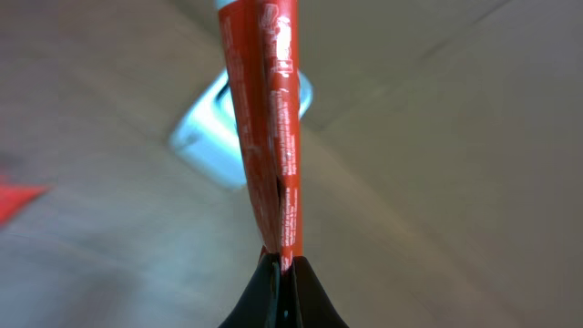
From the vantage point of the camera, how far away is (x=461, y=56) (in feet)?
0.97

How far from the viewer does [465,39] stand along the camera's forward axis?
28.3 cm

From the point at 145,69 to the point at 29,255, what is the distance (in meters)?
0.20

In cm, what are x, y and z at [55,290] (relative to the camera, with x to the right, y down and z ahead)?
(-17.8, 9.7, 22.3)

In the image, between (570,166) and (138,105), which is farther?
(570,166)

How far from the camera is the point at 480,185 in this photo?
1.315 feet

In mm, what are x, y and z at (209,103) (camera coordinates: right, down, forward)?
(-75, -56, 279)

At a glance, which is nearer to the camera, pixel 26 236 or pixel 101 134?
pixel 26 236

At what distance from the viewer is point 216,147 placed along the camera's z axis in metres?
0.30

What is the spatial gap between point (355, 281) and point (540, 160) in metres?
0.26

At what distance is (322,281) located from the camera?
0.35m

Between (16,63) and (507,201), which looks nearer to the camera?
(16,63)

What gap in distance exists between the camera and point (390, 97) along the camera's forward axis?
0.36 meters

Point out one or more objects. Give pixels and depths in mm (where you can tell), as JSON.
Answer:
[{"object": "red packet", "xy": [275, 137]}, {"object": "scanner", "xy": [214, 137], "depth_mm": 286}]

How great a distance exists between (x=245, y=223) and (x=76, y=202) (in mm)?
156

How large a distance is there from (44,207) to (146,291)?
0.11 meters

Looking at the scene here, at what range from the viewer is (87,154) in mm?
265

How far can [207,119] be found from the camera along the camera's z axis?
276 mm
